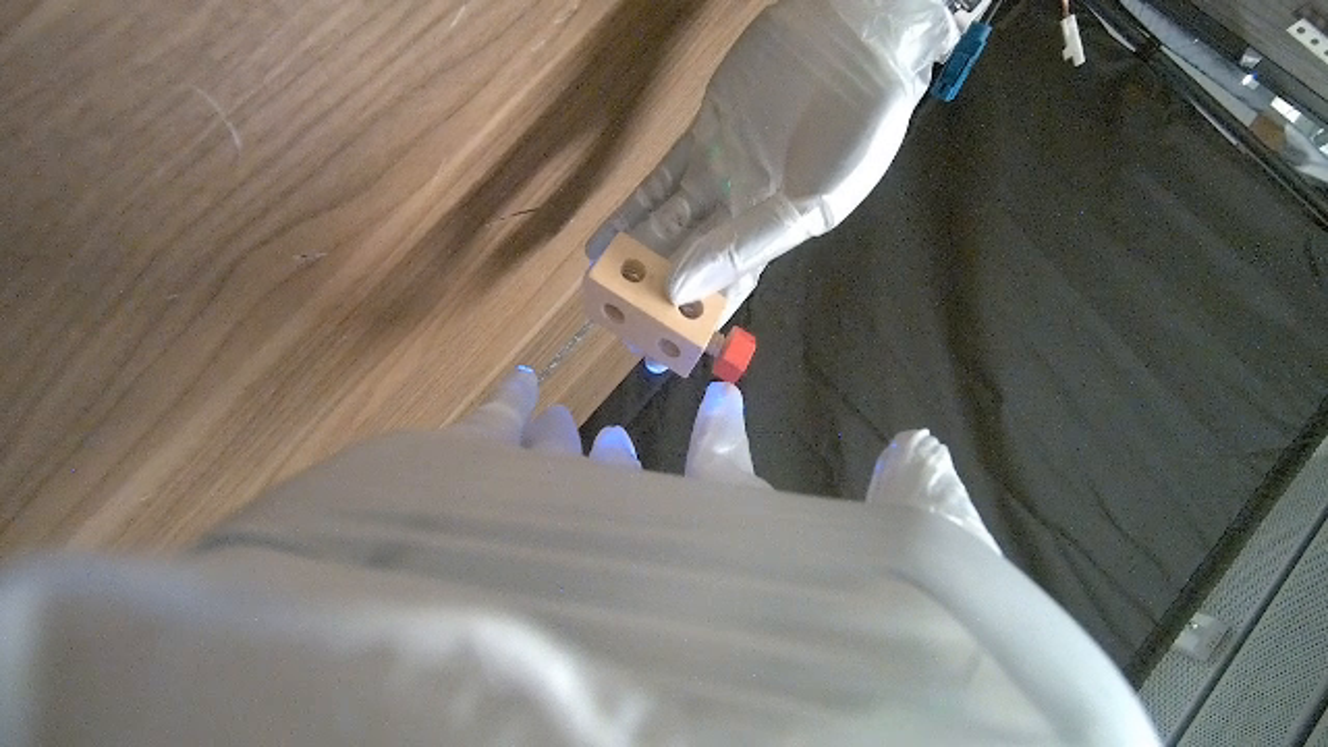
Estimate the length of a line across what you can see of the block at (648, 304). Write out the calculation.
Real span: about 6.4 cm
Endpoints: (592, 268), (707, 343)
Span in pixels = sqrt((707 - 592)^2 + (343 - 268)^2) = 137 px
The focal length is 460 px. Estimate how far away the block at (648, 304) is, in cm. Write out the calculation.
Depth = focal length * real span / span in pixels = 460 * 6.4 / 137 = 21.5 cm
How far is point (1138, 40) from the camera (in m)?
0.798
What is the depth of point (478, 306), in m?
0.302
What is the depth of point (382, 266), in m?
0.223
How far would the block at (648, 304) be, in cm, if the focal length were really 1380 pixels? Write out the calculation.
Depth = focal length * real span / span in pixels = 1380 * 6.4 / 137 = 64.5 cm
